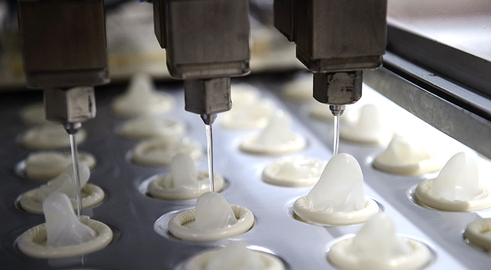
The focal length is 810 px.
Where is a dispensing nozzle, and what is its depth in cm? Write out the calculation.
Position in the image: (337, 89)
Edge pixels: (313, 92), (361, 86)
Apparent size = sqrt((361 - 313)^2 + (92 - 86)^2) = 48 px
Physical size: about 1.7 cm
Distance = focal length * physical size / apparent size = 810 * 1.7 / 48 = 28.7 cm
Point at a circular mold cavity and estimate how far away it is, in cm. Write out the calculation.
Position in the image: (76, 257)
Edge pixels: (18, 253), (118, 240)
Apparent size = sqrt((118 - 18)^2 + (253 - 240)^2) = 101 px
Physical size: about 3.8 cm
Distance = focal length * physical size / apparent size = 810 * 3.8 / 101 = 30.5 cm
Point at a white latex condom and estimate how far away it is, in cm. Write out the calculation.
Position in the image: (64, 232)
Edge pixels: (18, 238), (112, 231)
Apparent size = sqrt((112 - 18)^2 + (238 - 231)^2) = 94 px
Physical size: about 3.6 cm
Distance = focal length * physical size / apparent size = 810 * 3.6 / 94 = 31.0 cm
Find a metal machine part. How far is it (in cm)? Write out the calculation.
Position in the image: (70, 104)
Edge pixels: (45, 105), (95, 103)
Apparent size = sqrt((95 - 45)^2 + (105 - 103)^2) = 50 px
Physical size: about 1.8 cm
Distance = focal length * physical size / apparent size = 810 * 1.8 / 50 = 29.2 cm
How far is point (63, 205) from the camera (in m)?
0.317
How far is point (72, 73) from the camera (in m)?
0.275
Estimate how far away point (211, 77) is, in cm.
27.6
